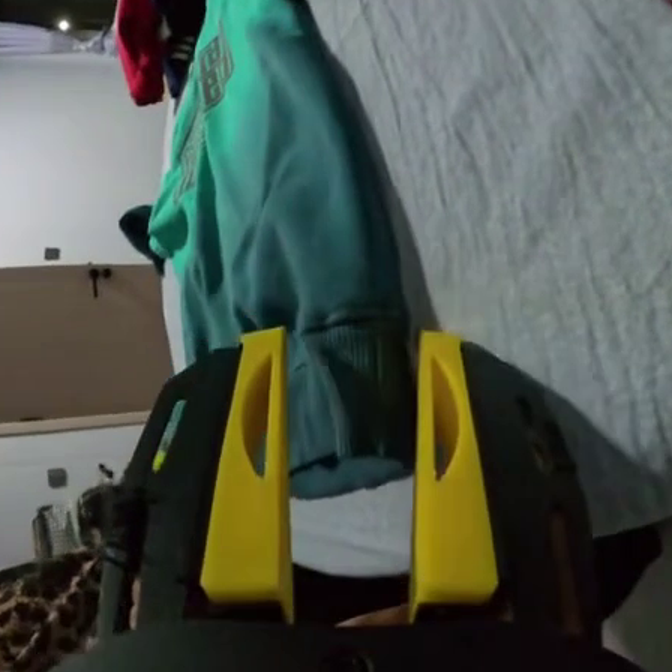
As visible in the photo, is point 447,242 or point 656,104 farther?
point 447,242

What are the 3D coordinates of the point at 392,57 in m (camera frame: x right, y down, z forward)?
(0.028, -0.147, 0.192)

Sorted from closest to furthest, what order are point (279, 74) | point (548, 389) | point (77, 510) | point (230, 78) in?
point (548, 389) → point (279, 74) → point (230, 78) → point (77, 510)

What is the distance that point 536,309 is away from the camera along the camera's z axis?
0.434 feet

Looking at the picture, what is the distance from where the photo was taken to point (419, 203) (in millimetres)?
182

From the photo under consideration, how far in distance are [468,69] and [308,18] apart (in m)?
0.20

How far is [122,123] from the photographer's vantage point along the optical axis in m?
3.07

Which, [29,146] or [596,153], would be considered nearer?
[596,153]

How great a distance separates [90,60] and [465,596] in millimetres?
4888

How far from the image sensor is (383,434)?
0.559 ft

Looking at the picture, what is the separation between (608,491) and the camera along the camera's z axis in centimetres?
11.0

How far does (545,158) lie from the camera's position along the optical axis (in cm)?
12.4

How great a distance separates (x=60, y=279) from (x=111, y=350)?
0.52 meters

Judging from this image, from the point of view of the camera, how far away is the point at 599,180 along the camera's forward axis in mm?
108

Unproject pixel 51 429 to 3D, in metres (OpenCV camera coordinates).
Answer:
(-1.718, 0.544, 2.135)

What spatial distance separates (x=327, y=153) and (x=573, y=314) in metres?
0.16

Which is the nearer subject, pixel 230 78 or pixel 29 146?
pixel 230 78

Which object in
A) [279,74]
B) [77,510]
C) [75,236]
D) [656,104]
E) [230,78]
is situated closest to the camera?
[656,104]

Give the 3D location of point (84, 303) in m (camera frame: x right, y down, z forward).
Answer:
(-1.483, -0.200, 2.204)

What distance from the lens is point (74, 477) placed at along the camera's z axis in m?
2.13

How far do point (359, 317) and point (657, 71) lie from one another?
14.6 centimetres

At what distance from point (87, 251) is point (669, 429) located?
3203 mm

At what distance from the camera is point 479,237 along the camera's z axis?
0.501 feet
